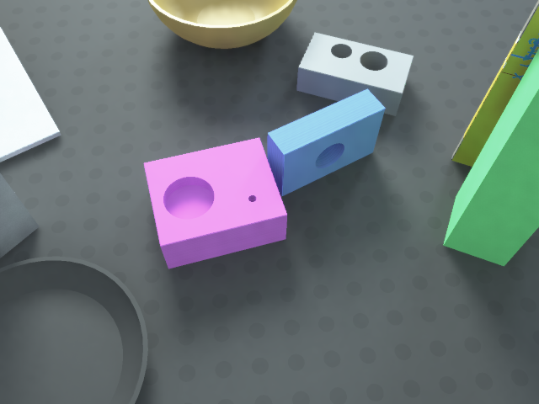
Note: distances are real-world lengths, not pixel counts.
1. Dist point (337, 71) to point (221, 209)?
Approximately 16.6 centimeters
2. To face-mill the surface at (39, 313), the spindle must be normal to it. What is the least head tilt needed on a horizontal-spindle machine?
Approximately 90°
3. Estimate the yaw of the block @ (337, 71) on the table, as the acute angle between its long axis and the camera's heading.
Approximately 71°
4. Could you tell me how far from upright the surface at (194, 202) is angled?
Approximately 90°
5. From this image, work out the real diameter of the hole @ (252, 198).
Approximately 0.6 centimeters
